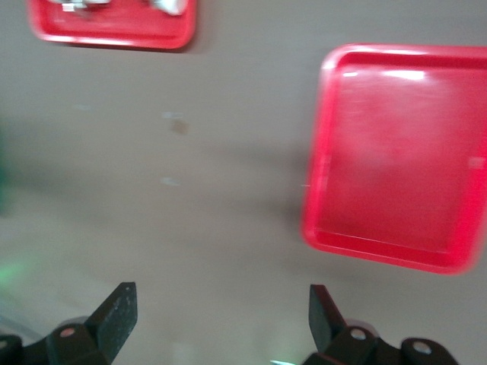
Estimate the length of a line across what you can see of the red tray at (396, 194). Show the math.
Real size: about 33.6 cm
Edges: (388, 263), (415, 45)
Size in the image = sqrt((415 - 388)^2 + (263 - 45)^2) = 220 px
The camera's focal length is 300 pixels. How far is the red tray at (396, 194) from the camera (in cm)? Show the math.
Distance = focal length * real size / size in the image = 300 * 33.6 / 220 = 45.8 cm
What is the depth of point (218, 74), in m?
0.515
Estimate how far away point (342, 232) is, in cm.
52.6
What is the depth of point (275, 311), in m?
0.612
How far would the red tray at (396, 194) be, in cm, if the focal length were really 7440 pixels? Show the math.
Distance = focal length * real size / size in the image = 7440 * 33.6 / 220 = 1136.3 cm
